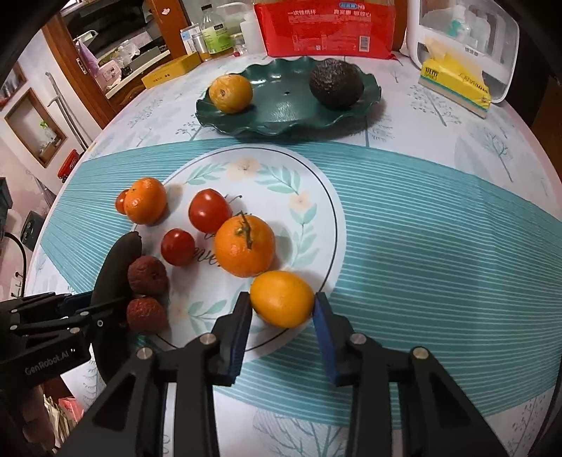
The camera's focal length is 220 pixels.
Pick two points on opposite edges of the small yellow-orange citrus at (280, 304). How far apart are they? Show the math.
Real size ≈ 3.1 cm
Endpoints: (277, 327), (285, 271)
Apparent size = √((285 − 277)² + (327 − 271)²) = 57 px
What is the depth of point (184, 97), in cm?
32.0
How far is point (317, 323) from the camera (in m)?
0.101
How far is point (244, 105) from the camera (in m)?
0.223
